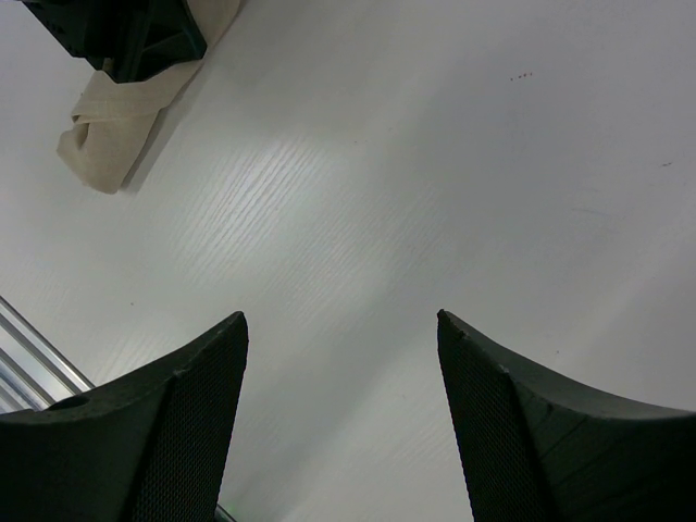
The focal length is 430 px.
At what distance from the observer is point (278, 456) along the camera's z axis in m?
0.357

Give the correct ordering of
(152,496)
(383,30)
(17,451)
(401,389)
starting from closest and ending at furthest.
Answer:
(17,451) → (152,496) → (383,30) → (401,389)

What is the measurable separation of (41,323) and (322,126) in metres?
0.320

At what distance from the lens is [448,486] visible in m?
0.328

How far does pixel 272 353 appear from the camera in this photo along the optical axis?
34.5 centimetres

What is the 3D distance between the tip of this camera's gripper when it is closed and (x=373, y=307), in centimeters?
17.4

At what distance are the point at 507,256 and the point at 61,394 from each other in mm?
414

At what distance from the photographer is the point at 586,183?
27.6cm

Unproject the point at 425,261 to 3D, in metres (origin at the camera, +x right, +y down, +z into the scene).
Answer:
(0.057, 0.000, 0.307)

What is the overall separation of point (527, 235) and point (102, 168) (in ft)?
1.026

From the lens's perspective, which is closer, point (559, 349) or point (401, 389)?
point (559, 349)

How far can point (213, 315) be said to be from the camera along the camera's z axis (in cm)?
35.2

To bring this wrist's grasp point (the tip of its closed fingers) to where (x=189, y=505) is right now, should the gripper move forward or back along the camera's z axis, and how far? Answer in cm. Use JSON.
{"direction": "back", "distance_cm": 5.4}

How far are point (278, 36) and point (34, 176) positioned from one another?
0.252 meters

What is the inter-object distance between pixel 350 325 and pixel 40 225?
29.4 cm

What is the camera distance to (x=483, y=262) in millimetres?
298

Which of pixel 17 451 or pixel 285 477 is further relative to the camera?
pixel 285 477

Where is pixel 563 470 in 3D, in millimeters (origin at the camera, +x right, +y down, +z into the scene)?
(33, 32, 64)

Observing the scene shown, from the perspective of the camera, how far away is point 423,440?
32.7 cm

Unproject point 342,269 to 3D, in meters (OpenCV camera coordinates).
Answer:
(-0.003, 0.005, 0.322)

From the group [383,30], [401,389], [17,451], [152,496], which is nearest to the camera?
[17,451]

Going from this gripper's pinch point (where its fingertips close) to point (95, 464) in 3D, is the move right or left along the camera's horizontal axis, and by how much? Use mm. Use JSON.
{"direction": "left", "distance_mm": 34}

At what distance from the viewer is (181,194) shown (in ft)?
1.124

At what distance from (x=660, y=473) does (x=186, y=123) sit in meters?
0.352

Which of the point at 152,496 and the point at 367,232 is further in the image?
the point at 367,232

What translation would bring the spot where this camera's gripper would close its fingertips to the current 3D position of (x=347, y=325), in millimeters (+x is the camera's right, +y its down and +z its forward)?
(3, 28, 178)

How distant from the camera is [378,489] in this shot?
0.341 meters
